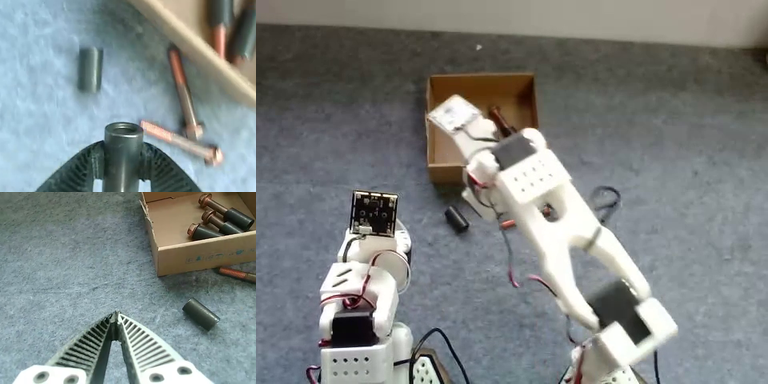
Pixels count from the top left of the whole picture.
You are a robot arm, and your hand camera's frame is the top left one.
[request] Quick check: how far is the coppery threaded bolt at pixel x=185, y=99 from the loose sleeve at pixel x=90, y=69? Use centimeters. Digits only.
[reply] 7.7
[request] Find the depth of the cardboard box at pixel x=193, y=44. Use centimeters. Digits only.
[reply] 14.0
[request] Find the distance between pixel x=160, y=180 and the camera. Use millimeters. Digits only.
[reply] 95
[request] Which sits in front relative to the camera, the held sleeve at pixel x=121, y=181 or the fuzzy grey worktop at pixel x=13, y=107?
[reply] held sleeve
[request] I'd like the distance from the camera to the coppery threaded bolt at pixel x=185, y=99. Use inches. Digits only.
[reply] 7.4
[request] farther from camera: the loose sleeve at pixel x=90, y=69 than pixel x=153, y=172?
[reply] Yes
